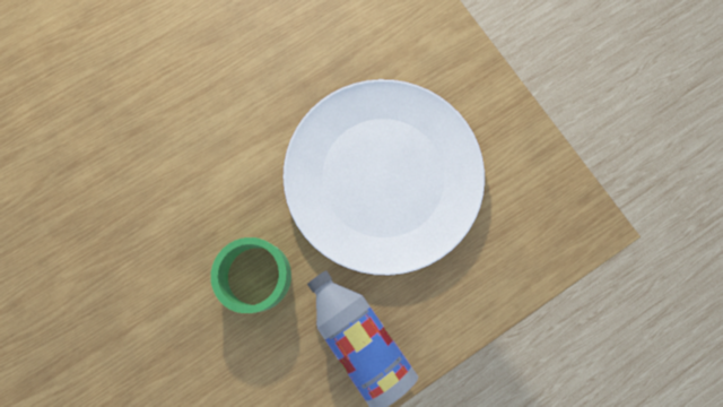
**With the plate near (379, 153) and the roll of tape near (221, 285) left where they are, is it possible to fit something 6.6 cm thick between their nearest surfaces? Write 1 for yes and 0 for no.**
0

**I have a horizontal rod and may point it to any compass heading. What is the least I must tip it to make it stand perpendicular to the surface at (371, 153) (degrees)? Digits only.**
90

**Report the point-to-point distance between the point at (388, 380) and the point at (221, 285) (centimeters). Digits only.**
23.5

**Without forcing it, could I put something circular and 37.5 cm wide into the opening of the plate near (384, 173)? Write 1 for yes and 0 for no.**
0

